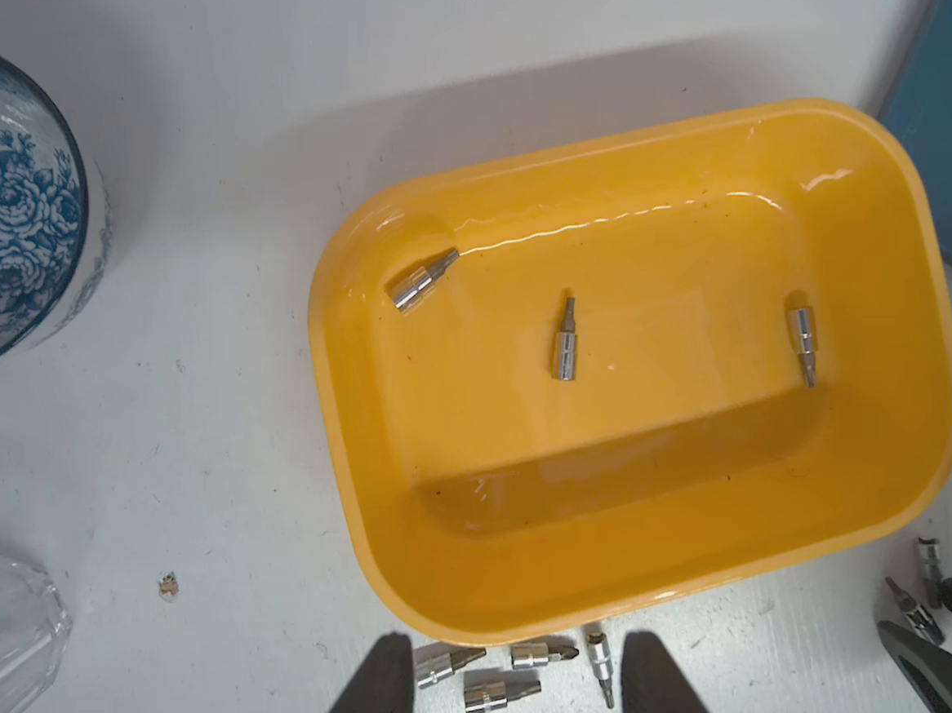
**Question:** What depth does the camera see the shallow yellow plastic storage box at column 678, row 288 at? Use a full sentence.
**Answer:** The shallow yellow plastic storage box at column 678, row 288 is at a depth of 277 mm.

**Question:** What size is the shallow yellow plastic storage box at column 678, row 288 along its longest edge? Use a full sentence.
**Answer:** Along its longest axis, the shallow yellow plastic storage box at column 678, row 288 measures 250 mm.

